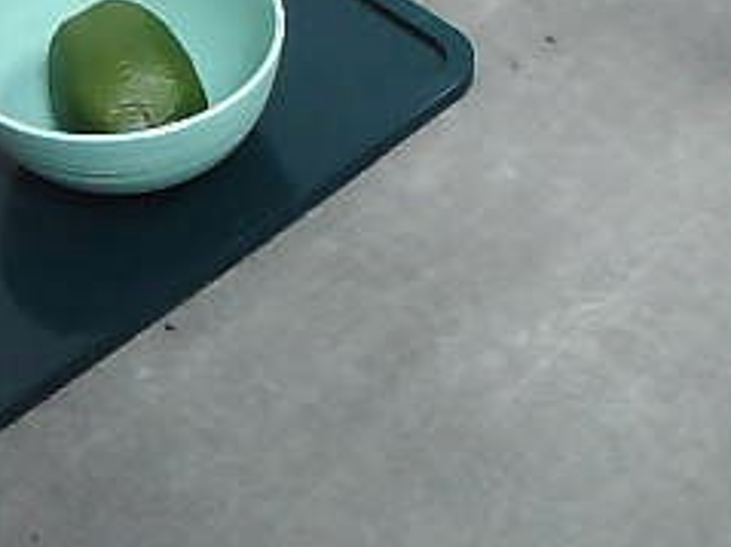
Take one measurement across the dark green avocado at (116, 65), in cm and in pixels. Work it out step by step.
Physical size ≈ 5.2 cm
Opposite edges: (49, 79), (184, 52)
Size in pixels = √((184 − 49)² + (79 − 52)²) = 138 px
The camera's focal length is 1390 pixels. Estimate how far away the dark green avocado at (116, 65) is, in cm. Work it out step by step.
Depth = focal length × physical size ÷ size in pixels = 1390 × 5.2 ÷ 138 = 52.4 cm
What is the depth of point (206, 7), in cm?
57.2
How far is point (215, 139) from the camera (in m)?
0.52
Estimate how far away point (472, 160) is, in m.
0.57
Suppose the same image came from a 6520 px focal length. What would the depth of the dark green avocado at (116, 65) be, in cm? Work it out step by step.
Depth = focal length × physical size ÷ size in pixels = 6520 × 5.2 ÷ 138 = 245.7 cm
